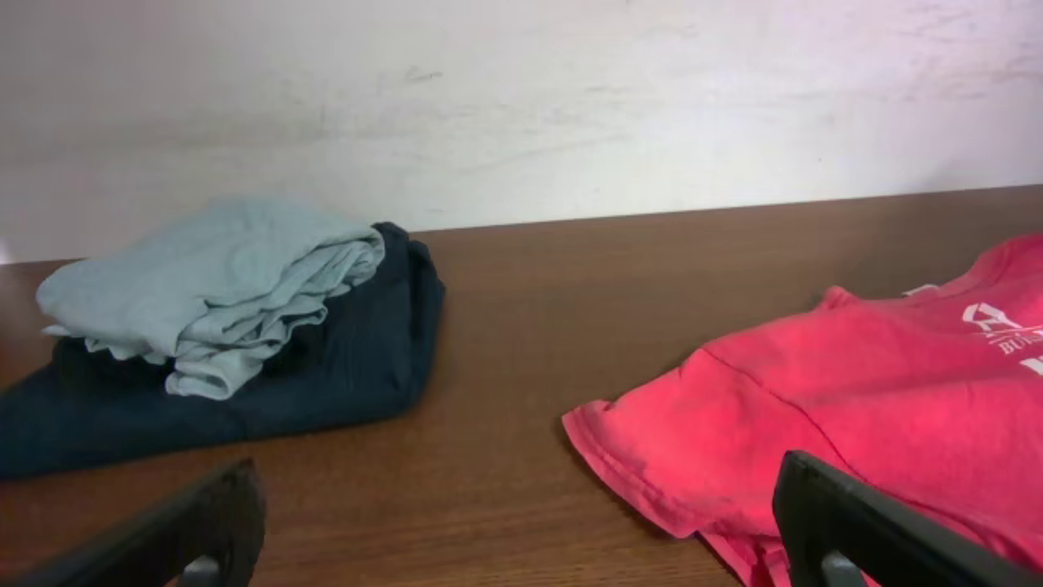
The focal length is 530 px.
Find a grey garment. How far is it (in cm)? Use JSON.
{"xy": [201, 299], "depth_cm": 32.0}
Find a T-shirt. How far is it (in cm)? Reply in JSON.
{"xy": [885, 383], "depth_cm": 32.9}
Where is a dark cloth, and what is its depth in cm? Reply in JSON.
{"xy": [88, 416], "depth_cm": 31.2}
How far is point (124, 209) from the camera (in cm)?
57.7
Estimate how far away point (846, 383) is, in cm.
33.7
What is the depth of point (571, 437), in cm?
31.9
